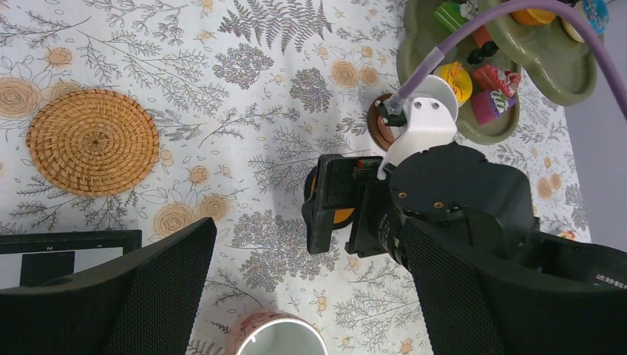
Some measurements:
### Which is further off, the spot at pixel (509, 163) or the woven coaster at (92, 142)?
spot at pixel (509, 163)

